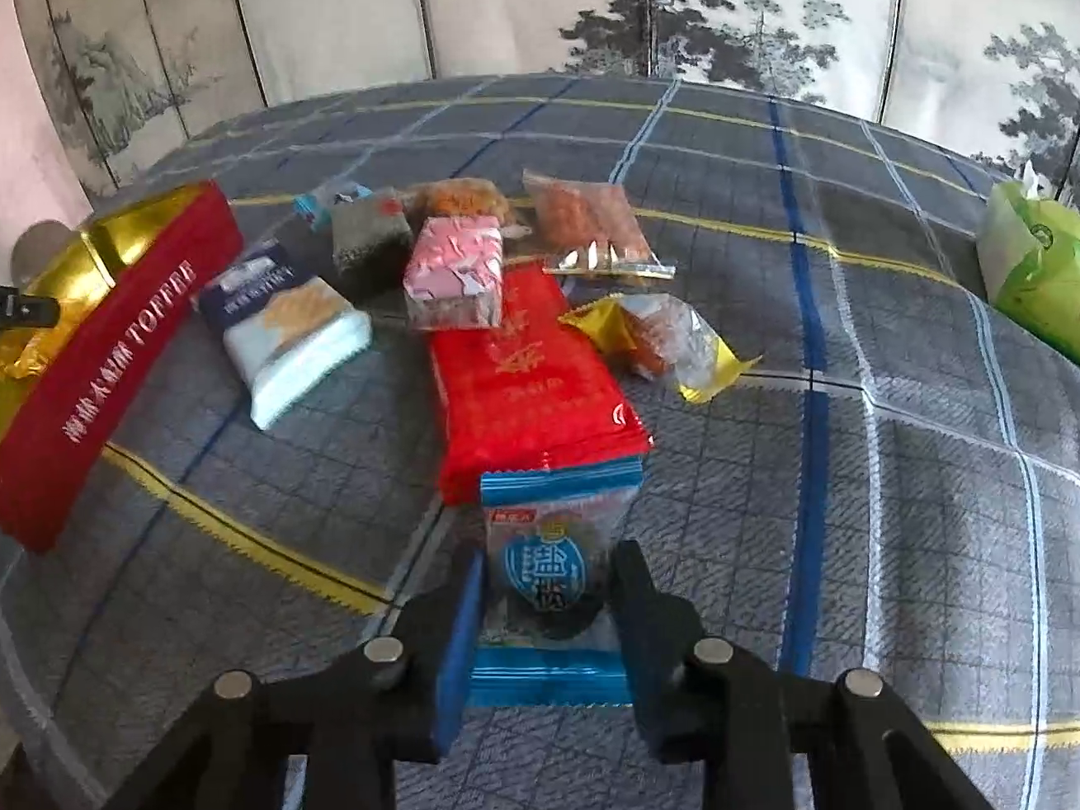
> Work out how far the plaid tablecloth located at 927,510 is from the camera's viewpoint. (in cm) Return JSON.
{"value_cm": 12.6}
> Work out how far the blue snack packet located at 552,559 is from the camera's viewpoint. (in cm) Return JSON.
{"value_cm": 11.1}
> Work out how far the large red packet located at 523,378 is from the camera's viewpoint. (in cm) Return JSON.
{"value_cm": 15.6}
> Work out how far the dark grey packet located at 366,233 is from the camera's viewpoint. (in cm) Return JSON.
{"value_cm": 20.5}
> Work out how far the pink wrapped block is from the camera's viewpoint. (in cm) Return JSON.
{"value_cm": 16.3}
